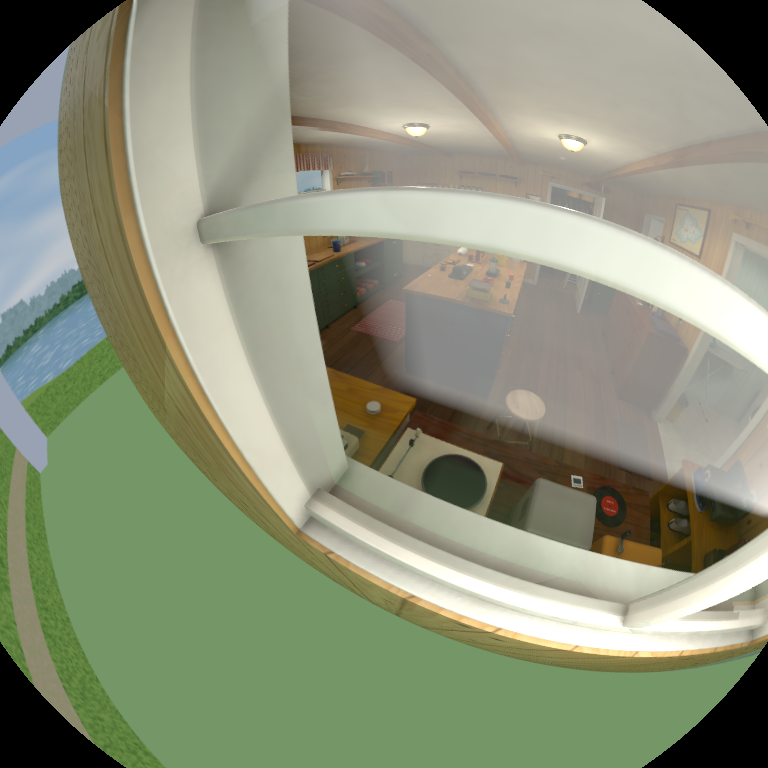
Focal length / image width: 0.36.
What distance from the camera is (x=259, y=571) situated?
130.1cm

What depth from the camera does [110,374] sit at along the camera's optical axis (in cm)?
290.4

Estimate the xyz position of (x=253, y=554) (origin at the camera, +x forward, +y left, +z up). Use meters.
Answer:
(1.382, 0.815, -1.065)

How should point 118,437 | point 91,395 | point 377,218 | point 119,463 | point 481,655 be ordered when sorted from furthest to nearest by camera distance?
point 91,395
point 118,437
point 119,463
point 481,655
point 377,218

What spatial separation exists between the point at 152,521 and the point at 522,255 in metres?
2.53

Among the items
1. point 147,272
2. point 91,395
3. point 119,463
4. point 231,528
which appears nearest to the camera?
point 147,272

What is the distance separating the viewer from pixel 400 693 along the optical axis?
0.77m

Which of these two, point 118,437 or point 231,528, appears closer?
point 231,528

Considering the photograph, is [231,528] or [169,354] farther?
[231,528]

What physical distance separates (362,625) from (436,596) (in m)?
1.27

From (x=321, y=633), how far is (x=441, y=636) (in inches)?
25.13

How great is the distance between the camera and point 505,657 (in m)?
0.86

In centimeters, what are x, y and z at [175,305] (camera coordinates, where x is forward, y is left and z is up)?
(15.0, 14.4, 5.4)

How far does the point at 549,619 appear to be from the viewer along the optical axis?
0.24m

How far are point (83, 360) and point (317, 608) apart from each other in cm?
459.8

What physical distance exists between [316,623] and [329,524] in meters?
1.33

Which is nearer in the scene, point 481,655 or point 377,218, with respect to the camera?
point 377,218

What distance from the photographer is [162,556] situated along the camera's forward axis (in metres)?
1.25

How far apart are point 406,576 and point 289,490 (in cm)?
20.9

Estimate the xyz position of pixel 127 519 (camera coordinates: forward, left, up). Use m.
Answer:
(1.395, 2.103, -1.111)

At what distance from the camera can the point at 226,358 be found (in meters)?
0.20

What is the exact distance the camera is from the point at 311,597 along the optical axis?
1208 mm

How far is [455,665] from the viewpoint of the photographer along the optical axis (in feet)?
2.87
